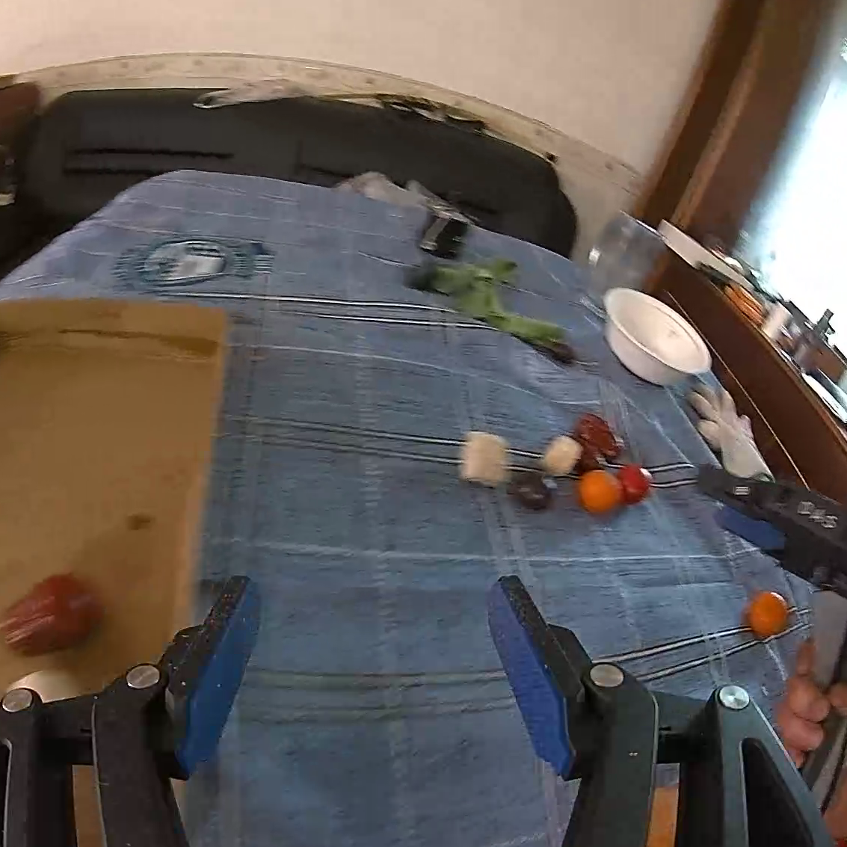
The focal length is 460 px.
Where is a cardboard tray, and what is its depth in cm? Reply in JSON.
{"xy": [51, 434], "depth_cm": 22.0}
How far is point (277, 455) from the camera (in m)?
0.263
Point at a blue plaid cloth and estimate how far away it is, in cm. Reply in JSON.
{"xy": [375, 789], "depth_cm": 15.5}
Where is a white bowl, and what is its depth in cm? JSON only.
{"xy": [649, 336], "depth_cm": 50.4}
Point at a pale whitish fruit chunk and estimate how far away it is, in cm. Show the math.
Location: (483, 454)
Endpoints: (484, 433), (484, 484)
Size in the image = 484 - 433 = 51 px
Actual size ≈ 3.2 cm
Distance = focal length * actual size / size in the image = 460 * 3.2 / 51 = 28.9 cm
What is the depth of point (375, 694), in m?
0.184
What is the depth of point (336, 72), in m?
1.089
